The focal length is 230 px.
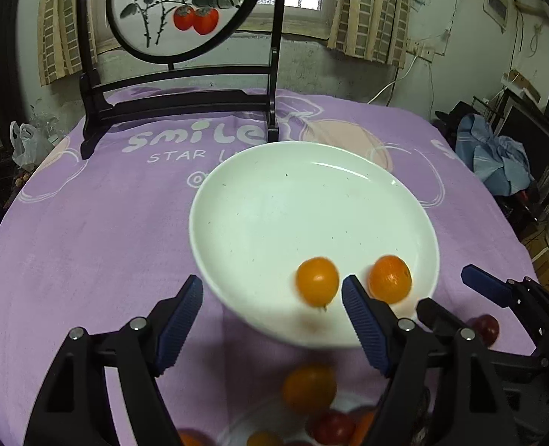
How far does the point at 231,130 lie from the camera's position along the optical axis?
0.353m

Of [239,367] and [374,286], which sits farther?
[374,286]

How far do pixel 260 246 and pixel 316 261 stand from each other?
64mm

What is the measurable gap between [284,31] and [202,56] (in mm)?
350

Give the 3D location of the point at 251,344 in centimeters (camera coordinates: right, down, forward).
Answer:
(-1.7, 9.4, 16.3)

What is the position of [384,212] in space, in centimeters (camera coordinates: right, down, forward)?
(13.7, -1.2, 26.5)

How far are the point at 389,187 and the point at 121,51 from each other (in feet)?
3.666

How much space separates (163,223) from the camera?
0.226 meters

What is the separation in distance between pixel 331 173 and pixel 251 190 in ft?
0.361

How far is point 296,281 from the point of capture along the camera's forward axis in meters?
0.176

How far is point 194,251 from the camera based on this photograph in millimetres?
175

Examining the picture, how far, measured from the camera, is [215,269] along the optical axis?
0.178 meters

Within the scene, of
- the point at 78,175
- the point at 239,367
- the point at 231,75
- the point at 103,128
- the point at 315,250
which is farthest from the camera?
the point at 231,75

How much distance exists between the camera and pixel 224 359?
153 mm

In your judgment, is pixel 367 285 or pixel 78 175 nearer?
pixel 367 285

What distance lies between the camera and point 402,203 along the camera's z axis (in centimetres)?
25.9

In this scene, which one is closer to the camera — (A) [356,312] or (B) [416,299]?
(A) [356,312]

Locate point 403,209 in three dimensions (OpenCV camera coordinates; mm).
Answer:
(160, -16, 256)

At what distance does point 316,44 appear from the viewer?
2.451 ft

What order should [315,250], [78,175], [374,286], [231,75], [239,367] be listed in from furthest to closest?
[231,75], [78,175], [315,250], [374,286], [239,367]

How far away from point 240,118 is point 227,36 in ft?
0.516

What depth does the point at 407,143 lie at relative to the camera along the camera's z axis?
1.237 feet

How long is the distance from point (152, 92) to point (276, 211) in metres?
0.451
